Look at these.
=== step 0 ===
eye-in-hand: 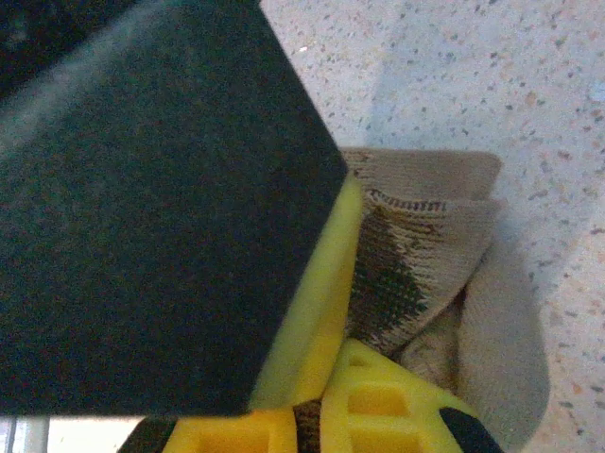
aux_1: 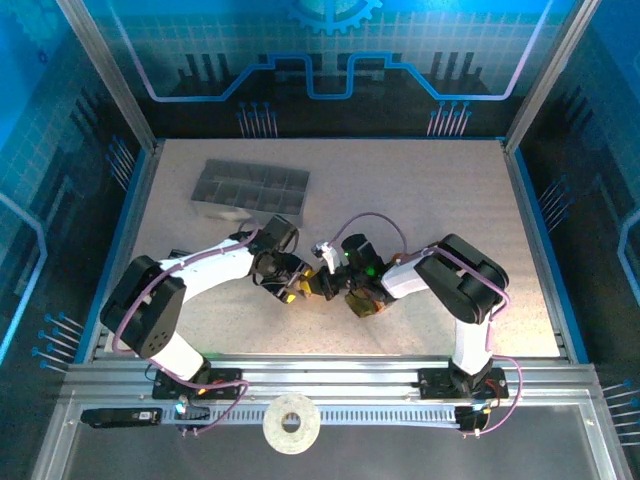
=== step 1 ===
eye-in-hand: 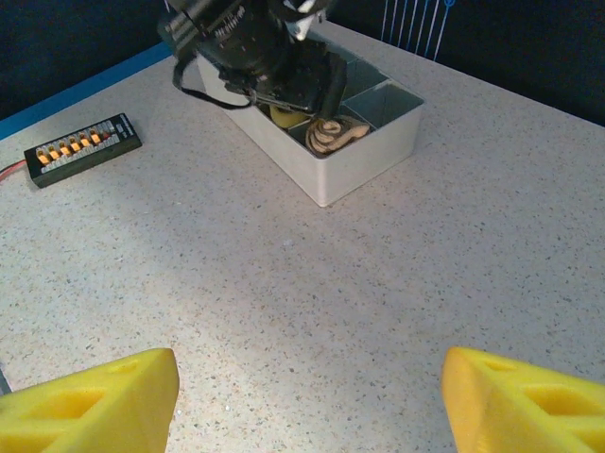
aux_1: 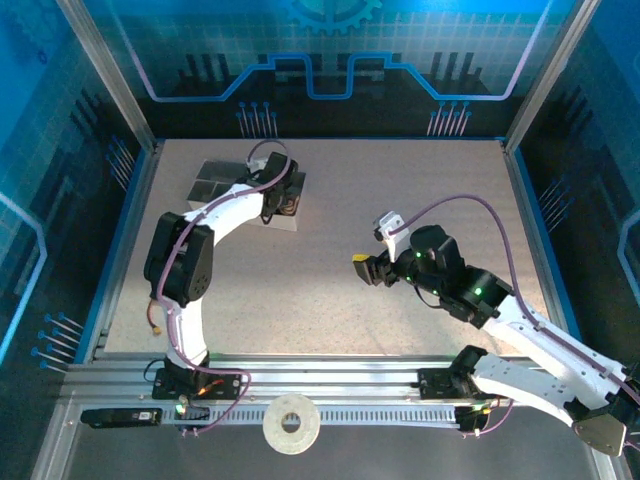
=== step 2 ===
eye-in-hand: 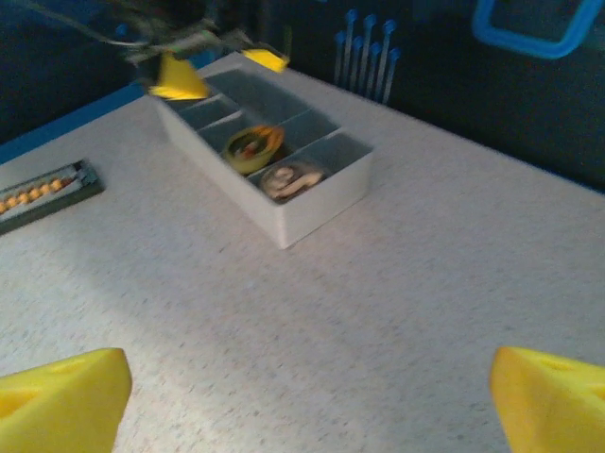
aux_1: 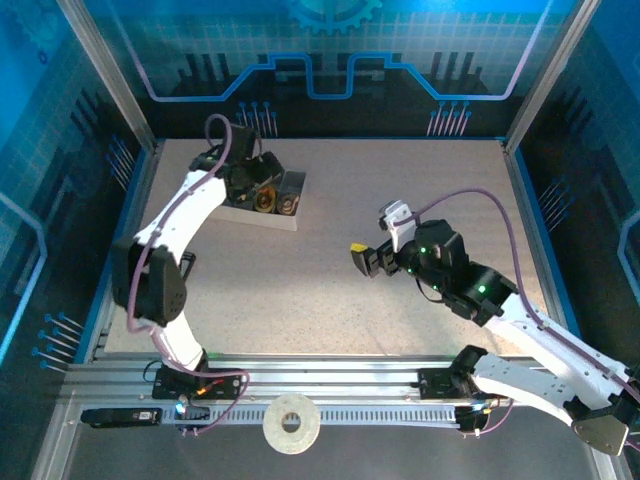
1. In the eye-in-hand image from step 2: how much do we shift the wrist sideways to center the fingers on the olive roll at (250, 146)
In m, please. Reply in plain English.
To line the gripper up with the olive roll at (250, 146), it needs to move 0.067 m left.
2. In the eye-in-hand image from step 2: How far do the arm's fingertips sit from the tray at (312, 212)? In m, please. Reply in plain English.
Distance from the fingertips to the tray at (312, 212): 0.354 m.
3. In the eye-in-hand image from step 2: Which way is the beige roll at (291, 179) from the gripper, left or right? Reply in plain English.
To reach the beige roll at (291, 179), the hand has to go left.
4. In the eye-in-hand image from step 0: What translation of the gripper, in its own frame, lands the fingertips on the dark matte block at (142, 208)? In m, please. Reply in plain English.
To bring the fingertips to the dark matte block at (142, 208), the gripper must move 0.016 m left, 0.059 m up and 0.038 m back.
